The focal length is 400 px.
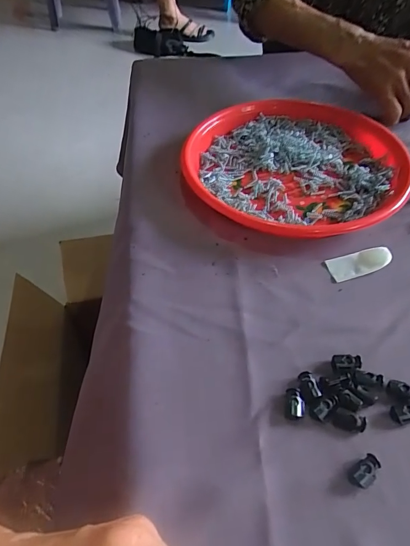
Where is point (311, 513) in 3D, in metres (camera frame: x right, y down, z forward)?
(0.064, 0.144, 0.243)

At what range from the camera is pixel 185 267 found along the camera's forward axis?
37.0 centimetres

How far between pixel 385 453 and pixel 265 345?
0.106 metres

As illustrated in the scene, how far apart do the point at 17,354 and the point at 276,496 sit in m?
0.483

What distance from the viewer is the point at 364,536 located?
234 millimetres

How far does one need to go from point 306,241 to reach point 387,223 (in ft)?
0.277

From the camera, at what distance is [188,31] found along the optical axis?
172.6 centimetres

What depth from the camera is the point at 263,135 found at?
48.1 cm

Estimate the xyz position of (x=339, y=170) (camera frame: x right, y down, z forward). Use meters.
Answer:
(0.146, -0.111, 0.437)

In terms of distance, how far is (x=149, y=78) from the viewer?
0.575 meters

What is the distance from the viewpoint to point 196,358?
30.8 cm

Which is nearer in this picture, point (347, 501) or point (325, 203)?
point (347, 501)

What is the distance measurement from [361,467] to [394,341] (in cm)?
10.4

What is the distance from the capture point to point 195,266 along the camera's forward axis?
14.55 inches

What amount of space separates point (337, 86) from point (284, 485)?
1.697 ft

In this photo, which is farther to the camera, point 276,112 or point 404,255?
point 276,112

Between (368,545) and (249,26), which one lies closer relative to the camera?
(368,545)

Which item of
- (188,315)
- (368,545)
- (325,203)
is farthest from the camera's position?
(325,203)

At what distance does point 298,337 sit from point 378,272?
0.328 ft

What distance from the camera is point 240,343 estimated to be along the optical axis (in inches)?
12.40

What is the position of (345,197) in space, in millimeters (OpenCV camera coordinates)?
(144, -77, 411)

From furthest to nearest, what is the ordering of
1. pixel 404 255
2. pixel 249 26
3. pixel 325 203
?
pixel 249 26
pixel 325 203
pixel 404 255

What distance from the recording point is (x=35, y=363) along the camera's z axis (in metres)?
0.612
